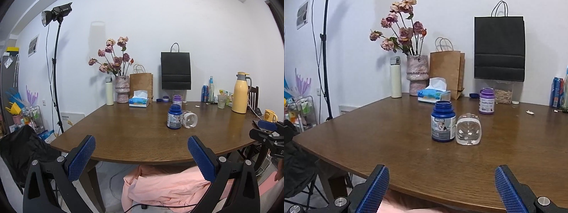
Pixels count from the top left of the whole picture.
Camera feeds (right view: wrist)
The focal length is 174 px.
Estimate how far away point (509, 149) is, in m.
0.408
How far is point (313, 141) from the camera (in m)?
0.427
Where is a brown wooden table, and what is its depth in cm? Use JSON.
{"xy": [515, 162], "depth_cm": 34.9}
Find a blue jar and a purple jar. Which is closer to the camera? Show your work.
Blue jar: pixel (443, 120), depth ≈ 42.7 cm
Purple jar: pixel (486, 104), depth ≈ 66.3 cm
Compare the depths: 42.7 < 66.3
Answer: blue jar
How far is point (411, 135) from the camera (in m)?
0.489
